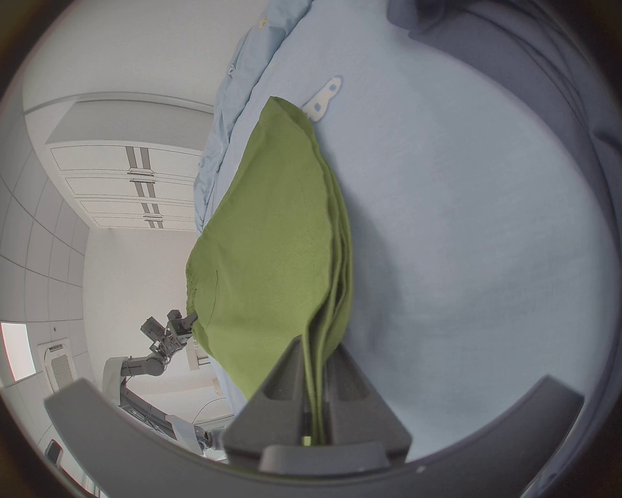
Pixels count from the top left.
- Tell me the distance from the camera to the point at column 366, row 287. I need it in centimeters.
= 7.7
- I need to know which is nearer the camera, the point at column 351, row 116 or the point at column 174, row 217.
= point at column 351, row 116
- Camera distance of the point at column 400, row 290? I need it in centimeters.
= 6.4
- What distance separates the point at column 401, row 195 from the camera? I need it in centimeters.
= 6.4
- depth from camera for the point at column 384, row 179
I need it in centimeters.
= 7.1
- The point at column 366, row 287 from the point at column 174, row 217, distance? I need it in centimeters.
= 241.4
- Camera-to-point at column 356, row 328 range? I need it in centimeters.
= 8.0
